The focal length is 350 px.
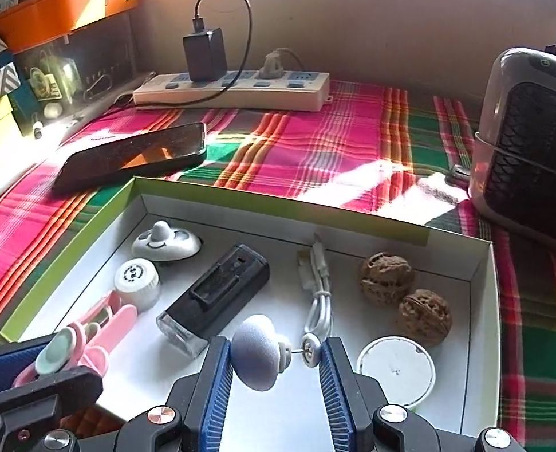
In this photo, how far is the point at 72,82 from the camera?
1.501ft

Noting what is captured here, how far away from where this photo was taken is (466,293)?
0.609 ft

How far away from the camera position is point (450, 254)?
0.184 meters

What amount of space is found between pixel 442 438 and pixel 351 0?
19.81 inches

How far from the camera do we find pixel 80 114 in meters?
0.472

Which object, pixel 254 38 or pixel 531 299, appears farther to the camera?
pixel 254 38

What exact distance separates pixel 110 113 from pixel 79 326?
409 millimetres

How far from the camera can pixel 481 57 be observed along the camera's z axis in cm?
38.1

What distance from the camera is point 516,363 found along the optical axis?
15.1cm

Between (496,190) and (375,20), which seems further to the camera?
(375,20)

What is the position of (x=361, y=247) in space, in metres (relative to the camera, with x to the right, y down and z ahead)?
(0.050, 0.012, 0.205)

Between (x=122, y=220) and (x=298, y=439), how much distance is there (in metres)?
0.183

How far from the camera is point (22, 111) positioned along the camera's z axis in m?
0.474

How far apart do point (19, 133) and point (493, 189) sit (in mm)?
579

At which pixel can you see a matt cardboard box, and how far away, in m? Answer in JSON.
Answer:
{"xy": [481, 333], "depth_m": 0.150}

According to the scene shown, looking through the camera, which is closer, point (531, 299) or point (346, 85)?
point (531, 299)

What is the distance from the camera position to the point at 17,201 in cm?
30.1

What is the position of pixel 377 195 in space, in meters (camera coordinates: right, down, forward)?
(0.075, -0.024, 0.261)
